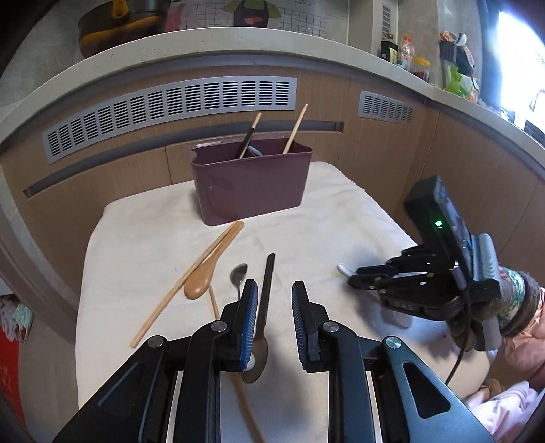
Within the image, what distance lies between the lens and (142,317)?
0.643ft

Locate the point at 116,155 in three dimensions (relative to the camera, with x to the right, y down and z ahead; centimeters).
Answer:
(-33.4, -15.9, 33.4)

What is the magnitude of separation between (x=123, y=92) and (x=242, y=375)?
484 mm

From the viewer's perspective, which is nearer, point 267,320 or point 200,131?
point 267,320

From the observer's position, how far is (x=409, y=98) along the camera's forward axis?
1.587ft

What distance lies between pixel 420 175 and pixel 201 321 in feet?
2.88

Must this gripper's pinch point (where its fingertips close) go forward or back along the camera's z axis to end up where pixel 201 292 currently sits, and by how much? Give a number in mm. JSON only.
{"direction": "forward", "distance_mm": 99}

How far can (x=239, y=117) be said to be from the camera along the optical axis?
0.39 metres

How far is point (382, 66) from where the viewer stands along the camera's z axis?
1.201 ft

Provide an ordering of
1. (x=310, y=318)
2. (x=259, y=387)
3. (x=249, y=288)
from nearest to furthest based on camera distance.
(x=310, y=318) < (x=249, y=288) < (x=259, y=387)

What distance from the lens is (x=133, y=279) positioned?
0.23m

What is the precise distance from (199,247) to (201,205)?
63 millimetres

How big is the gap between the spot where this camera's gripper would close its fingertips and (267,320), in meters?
0.10

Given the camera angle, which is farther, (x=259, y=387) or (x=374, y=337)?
(x=374, y=337)

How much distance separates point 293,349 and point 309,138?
460 millimetres

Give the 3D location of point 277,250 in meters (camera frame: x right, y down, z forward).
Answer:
(0.006, 0.028, 0.291)

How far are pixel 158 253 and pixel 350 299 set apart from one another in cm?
26.8

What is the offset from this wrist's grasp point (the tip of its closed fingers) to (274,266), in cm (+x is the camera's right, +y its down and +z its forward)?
(0.1, 1.2, 13.8)

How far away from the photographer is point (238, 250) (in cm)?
28.8

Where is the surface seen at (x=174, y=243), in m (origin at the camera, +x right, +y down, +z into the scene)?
(-0.146, 0.020, 0.287)

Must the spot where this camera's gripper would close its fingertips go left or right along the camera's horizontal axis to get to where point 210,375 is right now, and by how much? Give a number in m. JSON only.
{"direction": "left", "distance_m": 0.019}

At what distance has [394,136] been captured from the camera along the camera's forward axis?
570mm

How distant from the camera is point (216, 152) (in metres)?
0.32

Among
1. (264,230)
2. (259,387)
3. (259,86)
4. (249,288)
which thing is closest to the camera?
(249,288)

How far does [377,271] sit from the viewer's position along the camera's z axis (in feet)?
0.75

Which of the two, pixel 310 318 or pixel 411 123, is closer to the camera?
pixel 310 318

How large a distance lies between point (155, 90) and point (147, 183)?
20.5 centimetres
